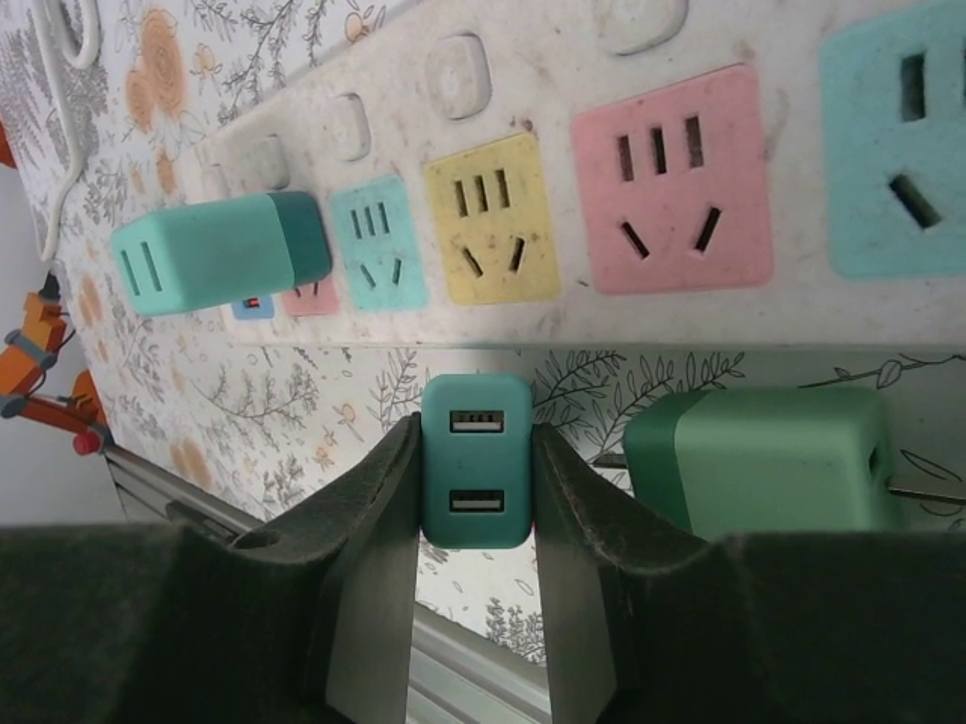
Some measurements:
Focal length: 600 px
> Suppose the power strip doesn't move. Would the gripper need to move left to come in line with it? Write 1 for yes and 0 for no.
0
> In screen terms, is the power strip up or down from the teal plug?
up
